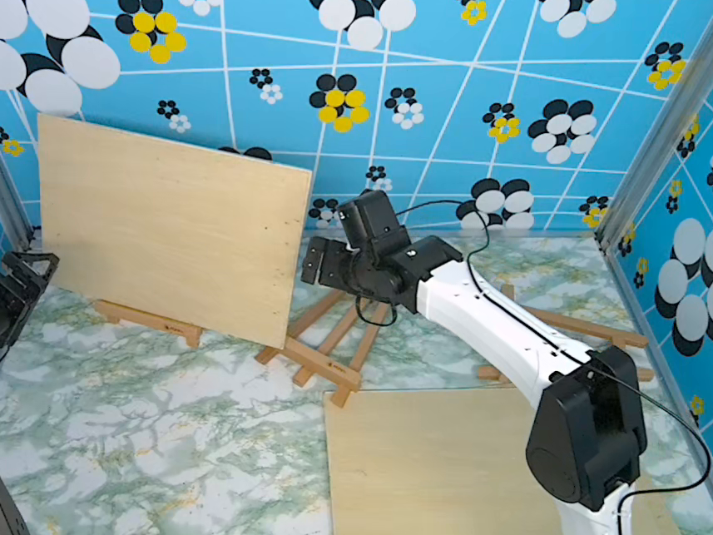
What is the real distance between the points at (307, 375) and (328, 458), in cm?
14.9
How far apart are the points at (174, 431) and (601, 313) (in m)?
0.782
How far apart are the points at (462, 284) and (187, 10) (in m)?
0.605
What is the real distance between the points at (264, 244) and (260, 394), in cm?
25.2
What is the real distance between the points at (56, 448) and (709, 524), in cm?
96.0
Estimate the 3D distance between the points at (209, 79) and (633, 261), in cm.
87.7
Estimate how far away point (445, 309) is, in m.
0.645
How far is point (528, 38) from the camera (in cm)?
95.9
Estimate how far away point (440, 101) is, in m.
1.050
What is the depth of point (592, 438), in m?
0.534
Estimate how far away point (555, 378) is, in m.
0.540
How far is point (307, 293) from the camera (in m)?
1.141
